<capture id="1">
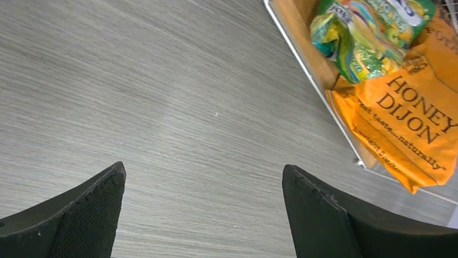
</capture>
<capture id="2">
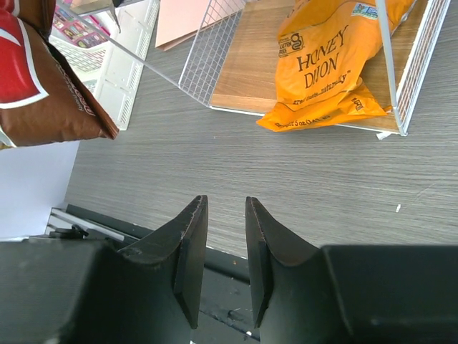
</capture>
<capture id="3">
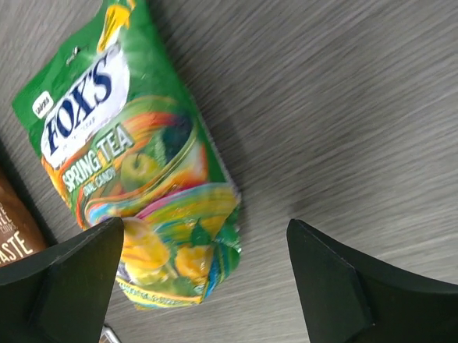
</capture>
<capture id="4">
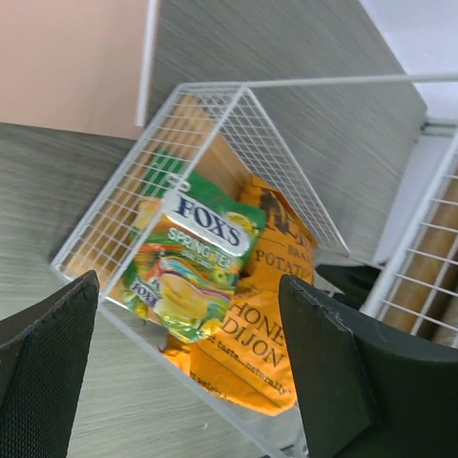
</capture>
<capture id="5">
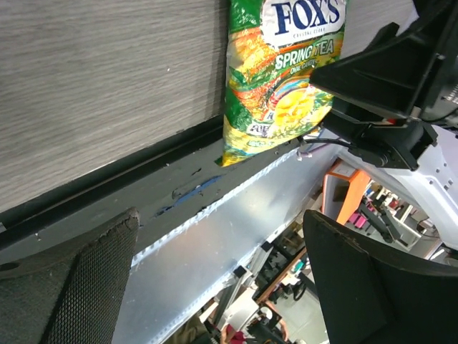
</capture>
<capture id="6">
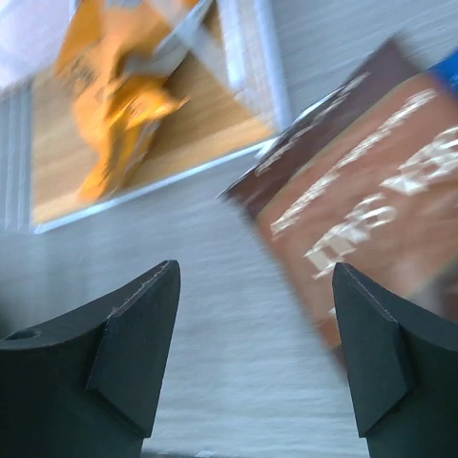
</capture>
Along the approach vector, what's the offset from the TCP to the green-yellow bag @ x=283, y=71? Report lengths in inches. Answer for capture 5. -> About 4.7 inches along the axis.
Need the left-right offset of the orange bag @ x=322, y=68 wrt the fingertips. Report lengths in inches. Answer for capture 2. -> Best guess: 4.0 inches to the right.
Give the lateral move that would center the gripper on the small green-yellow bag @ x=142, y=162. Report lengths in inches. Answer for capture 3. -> It comes to 1.0 inches to the left.
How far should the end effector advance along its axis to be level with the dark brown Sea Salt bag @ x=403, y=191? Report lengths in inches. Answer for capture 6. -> About 2.7 inches along the axis.
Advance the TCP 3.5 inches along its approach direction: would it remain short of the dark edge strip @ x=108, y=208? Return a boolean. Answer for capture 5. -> false
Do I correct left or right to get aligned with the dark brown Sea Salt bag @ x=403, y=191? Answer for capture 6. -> Easy: right.
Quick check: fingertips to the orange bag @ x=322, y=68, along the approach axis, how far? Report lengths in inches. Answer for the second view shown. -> Around 7.8 inches forward.
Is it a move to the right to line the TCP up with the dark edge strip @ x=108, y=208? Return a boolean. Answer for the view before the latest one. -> false
